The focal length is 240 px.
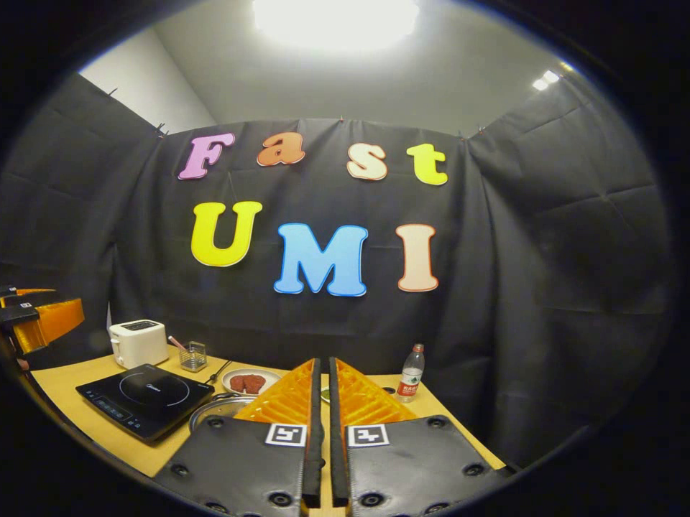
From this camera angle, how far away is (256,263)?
88.6 centimetres

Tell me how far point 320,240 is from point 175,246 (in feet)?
2.238

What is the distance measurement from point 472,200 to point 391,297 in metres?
0.649

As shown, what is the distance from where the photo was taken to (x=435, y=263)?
0.918 meters

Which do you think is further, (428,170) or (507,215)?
(428,170)

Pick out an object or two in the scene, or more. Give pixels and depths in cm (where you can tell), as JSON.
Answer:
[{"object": "cooktop", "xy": [144, 398]}, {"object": "wire cup", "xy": [195, 355]}, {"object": "white toaster", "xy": [138, 342], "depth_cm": 45.8}, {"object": "pot", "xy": [215, 409], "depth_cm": 34.6}, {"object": "water bottle", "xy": [411, 374]}]

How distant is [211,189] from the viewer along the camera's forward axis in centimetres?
92.7

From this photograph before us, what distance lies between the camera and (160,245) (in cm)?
83.1

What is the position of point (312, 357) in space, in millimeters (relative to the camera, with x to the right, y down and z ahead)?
(-124, 446, 835)

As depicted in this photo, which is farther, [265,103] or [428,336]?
[265,103]

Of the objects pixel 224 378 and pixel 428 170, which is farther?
pixel 428 170

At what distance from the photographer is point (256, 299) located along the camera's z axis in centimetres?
86.2

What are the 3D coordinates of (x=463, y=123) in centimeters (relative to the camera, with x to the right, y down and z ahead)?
(134.3, -168.1, 188.8)

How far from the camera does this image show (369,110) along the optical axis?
209.5 centimetres

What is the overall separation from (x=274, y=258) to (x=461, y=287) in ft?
2.574

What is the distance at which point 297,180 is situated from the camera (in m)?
0.967

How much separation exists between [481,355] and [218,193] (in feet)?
4.710

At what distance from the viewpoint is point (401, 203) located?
96.5 cm
